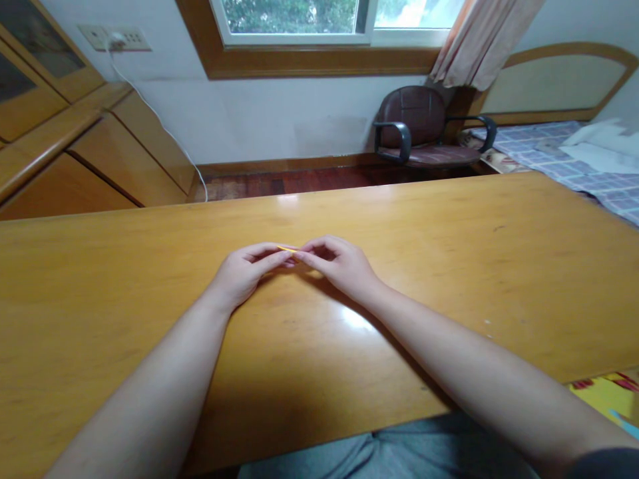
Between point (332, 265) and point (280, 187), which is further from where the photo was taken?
point (280, 187)

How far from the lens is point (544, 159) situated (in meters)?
1.149

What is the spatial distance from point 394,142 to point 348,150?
44.1cm

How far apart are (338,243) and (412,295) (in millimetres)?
166

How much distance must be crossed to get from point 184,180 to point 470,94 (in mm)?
1934

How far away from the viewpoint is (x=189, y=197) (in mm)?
1467

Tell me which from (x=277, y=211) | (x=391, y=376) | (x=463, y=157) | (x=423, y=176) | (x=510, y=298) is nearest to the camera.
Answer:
(x=391, y=376)

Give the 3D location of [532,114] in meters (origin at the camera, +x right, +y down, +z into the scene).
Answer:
(1.390, -1.087, 1.336)

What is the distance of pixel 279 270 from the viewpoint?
346 millimetres

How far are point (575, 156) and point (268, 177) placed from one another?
1.896m

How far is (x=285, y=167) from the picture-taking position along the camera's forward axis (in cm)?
169.8

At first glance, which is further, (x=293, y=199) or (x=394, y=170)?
(x=394, y=170)

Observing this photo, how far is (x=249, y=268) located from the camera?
268 mm

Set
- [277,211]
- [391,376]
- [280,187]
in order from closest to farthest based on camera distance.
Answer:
1. [391,376]
2. [277,211]
3. [280,187]

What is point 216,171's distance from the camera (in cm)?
166.6

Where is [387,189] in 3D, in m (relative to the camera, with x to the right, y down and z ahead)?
(0.161, -0.158, 0.493)

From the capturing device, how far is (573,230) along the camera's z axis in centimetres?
41.7

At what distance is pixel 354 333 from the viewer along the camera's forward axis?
286 mm

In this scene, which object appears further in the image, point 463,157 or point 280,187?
point 280,187

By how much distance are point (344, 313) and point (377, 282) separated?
85 millimetres

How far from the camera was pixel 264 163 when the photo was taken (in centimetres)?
170.8

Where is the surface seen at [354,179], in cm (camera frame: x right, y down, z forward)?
(28.6, -65.4, 169.2)

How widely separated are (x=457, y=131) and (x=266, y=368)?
1918 millimetres
